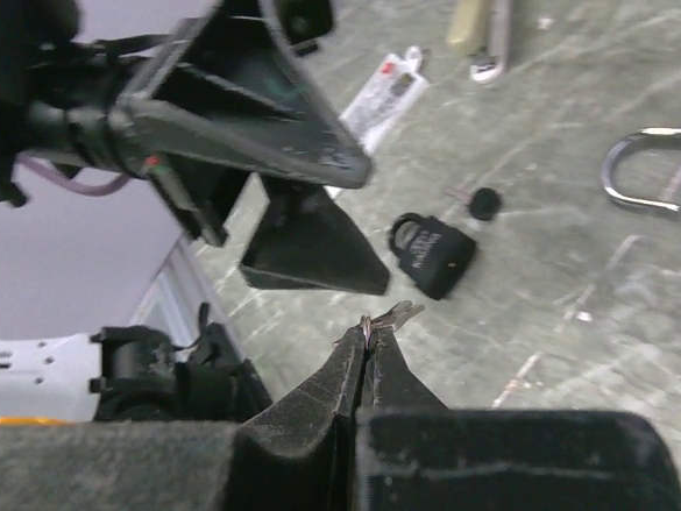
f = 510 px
**Question:** Does a 0.8 inches opening suffice to grasp the black KAIJING padlock at pixel (432, 247) across its width? Return a boolean.
**Answer:** false

**Question:** What depth would a depth sensor at the camera report for the stapler at pixel (487, 37), in inches? Number only.
**Answer:** 16.7

**Question:** How far does the black KAIJING padlock at pixel (432, 247) sit from the stapler at pixel (487, 37), in inches? Number only.
**Answer:** 7.3

**Question:** How far into the scene is the black KAIJING padlock at pixel (432, 247), counting from the camera, in inches? Number only.
**Answer:** 15.7

